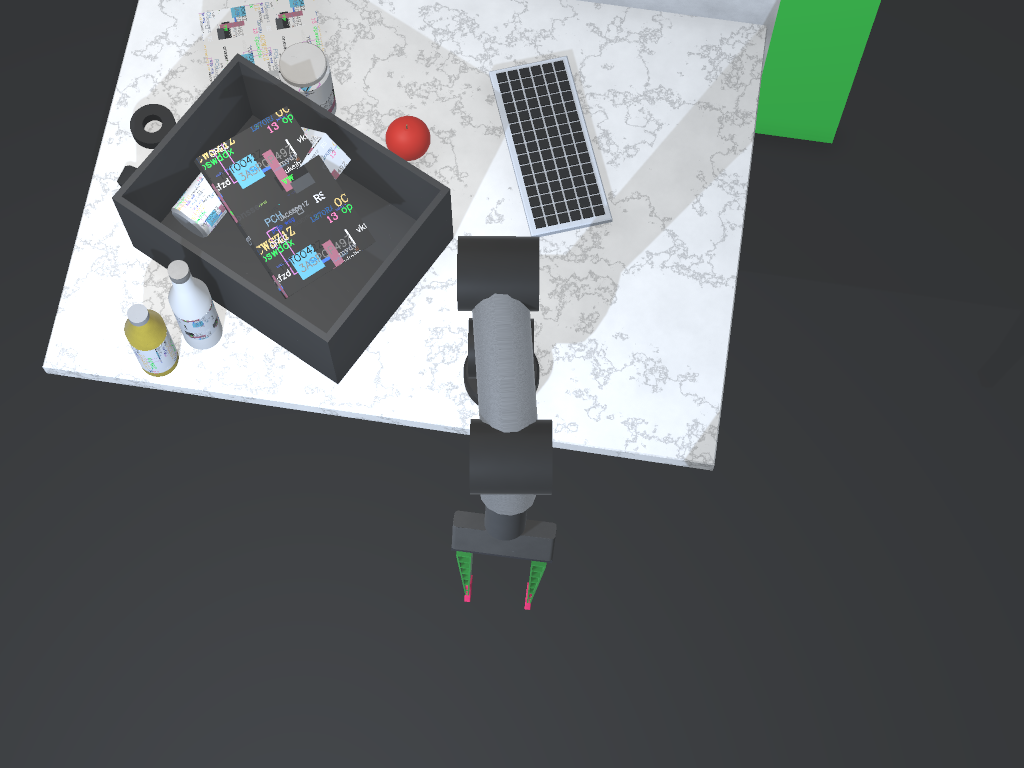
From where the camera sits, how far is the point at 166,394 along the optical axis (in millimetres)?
3752

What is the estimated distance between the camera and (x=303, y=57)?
284.4 centimetres

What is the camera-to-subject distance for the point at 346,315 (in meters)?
2.665

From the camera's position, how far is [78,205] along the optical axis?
390.2cm

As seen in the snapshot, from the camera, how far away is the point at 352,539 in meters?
3.644

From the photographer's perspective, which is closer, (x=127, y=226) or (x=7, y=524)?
(x=127, y=226)

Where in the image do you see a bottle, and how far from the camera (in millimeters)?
[193,307], 2691 millimeters

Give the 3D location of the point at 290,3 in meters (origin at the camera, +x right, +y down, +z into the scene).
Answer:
(-0.361, -0.621, 3.019)

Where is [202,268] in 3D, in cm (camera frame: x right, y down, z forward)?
(-45.9, -17.1, 274.2)

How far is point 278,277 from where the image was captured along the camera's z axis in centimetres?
268.4

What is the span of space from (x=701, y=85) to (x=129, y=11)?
160.9 centimetres

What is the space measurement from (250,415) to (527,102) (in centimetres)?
107.9

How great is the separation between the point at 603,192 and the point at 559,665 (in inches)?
41.85

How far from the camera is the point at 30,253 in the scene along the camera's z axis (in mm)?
3862

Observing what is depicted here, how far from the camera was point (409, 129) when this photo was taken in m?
2.890

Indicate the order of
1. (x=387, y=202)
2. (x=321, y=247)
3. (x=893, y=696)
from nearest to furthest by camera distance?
(x=321, y=247), (x=387, y=202), (x=893, y=696)

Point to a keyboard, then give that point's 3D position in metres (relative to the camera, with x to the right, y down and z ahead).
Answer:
(550, 147), at (0.061, -0.375, 2.937)

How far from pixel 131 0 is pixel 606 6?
1.452 m

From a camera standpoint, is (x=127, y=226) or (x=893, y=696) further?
(x=893, y=696)
